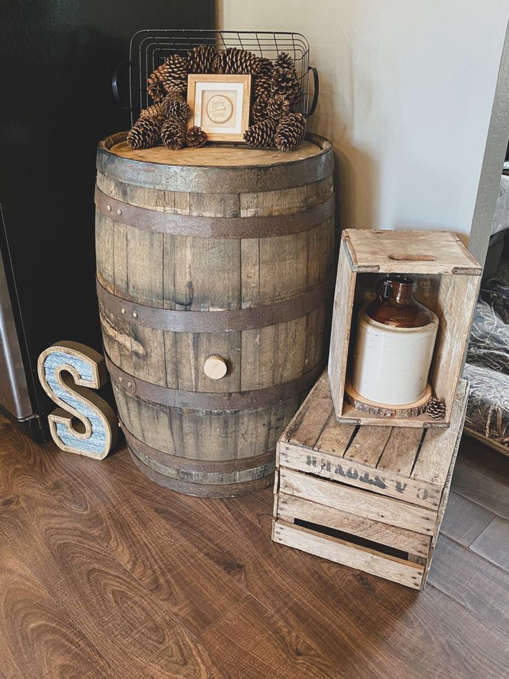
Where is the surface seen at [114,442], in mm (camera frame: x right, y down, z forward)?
(-420, 309, 1748)

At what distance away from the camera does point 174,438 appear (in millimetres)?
1525

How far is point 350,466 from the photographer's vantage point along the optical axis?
1283mm

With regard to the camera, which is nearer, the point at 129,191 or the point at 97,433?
the point at 129,191

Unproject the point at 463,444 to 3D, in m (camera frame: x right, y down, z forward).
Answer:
(0.64, 0.32, 1.80)

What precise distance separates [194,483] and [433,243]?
34.5 inches

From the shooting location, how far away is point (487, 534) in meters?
1.48

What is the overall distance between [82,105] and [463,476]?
1.47 meters

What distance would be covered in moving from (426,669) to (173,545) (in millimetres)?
634

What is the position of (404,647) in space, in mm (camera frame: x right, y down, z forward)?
(315, 644, 1219)

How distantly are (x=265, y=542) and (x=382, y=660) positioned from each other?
1.27ft

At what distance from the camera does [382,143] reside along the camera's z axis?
58.5 inches

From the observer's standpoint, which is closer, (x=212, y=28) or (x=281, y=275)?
(x=281, y=275)

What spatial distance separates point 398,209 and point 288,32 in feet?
1.87

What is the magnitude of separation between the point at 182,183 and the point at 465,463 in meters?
1.15

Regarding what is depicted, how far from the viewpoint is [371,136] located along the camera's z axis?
4.92 feet

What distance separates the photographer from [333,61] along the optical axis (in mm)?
1514

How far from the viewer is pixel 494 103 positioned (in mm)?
1275

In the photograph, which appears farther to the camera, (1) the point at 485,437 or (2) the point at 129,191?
(1) the point at 485,437

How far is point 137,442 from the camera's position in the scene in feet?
5.31

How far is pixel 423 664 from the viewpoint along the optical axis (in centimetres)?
119
